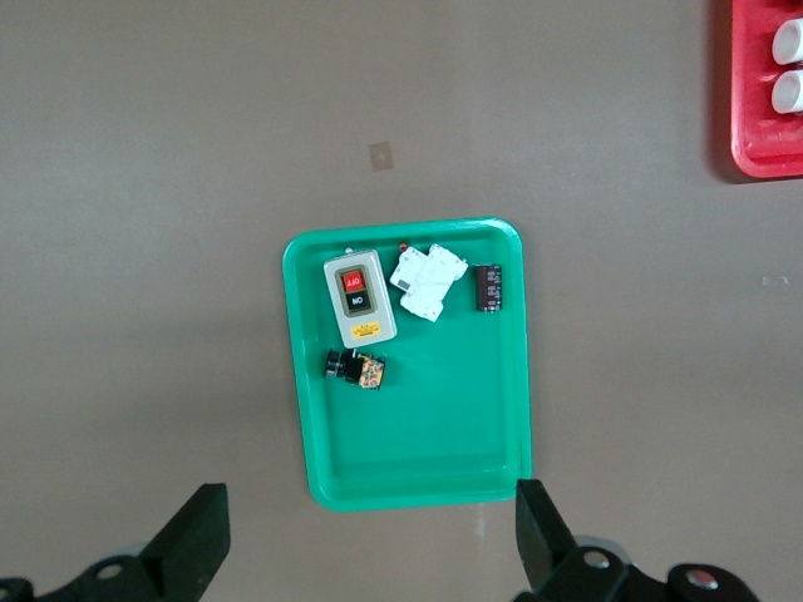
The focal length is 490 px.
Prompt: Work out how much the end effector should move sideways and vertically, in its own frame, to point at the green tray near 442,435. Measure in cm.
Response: 5.4 centimeters right and 13.2 centimeters down

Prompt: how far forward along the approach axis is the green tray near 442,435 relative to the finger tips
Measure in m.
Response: approximately 0.416 meters

